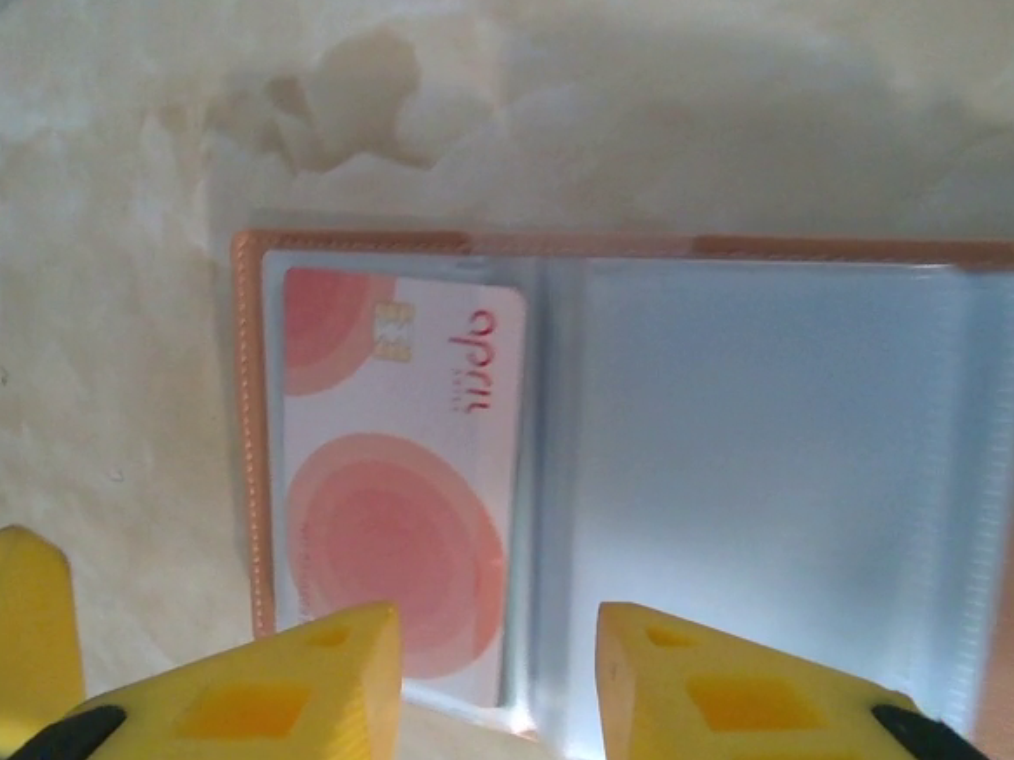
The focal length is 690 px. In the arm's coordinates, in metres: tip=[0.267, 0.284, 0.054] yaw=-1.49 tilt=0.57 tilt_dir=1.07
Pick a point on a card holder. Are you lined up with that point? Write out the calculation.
Card holder: pixel (774, 475)
Spot straight below the gripper: (592, 546)
Offset right in the image: about 0.031 m
Offset up in the image: about 0.018 m
Image right, in the arm's axes = (cos(yaw), sin(yaw)) = (cos(-1.49), sin(-1.49)) = (0.081, -0.997)
Image up, in the arm's axes = (-sin(yaw), cos(yaw)) = (0.997, 0.081)
Move = offset right * image right + offset up * image up = 0.031 * (0.081, -0.997) + 0.018 * (0.997, 0.081) = (0.020, -0.029) m
New position = tip + move = (0.267, 0.284) + (0.020, -0.029) = (0.287, 0.255) m
Distance to move = sqrt(0.020^2 + (-0.029)^2) = 0.035 m
Lined up (within 0.02 m)? 0.035 >= 0.02, so no
